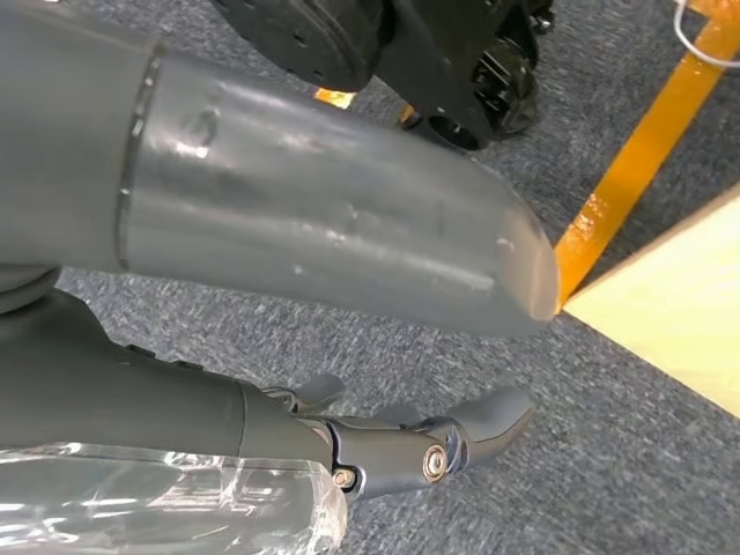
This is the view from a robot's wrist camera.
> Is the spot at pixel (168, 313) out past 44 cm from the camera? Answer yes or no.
yes
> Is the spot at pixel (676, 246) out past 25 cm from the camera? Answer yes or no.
yes
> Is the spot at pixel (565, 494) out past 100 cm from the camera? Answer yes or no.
no
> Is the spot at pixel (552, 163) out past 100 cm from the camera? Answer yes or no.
no
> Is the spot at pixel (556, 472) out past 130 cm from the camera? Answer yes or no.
no
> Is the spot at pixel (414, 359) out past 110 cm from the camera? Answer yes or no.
no
